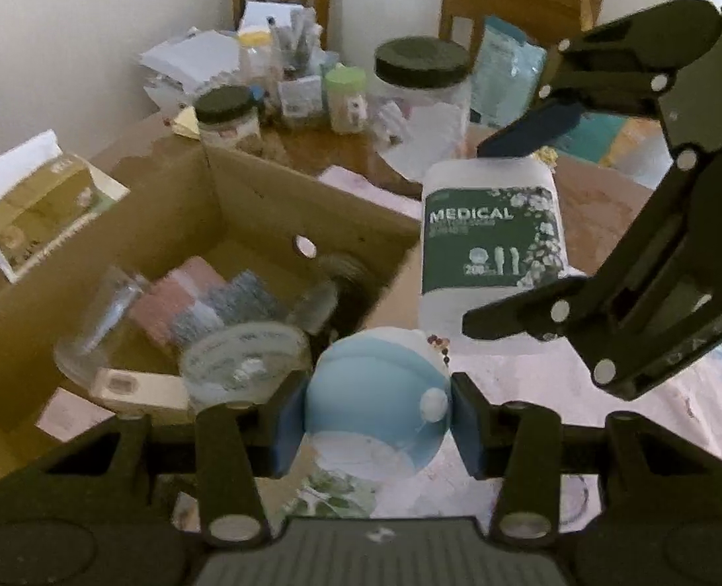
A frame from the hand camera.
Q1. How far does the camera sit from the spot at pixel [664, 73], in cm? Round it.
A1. Around 14 cm.

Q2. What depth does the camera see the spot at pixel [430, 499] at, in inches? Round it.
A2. Around 12 in.

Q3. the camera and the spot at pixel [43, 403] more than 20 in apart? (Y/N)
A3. N.

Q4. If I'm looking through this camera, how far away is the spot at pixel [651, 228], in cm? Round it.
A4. Around 12 cm.

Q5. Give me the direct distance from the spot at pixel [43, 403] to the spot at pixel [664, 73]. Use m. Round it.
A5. Around 0.45 m.

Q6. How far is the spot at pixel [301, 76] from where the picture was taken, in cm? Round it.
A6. Around 55 cm.

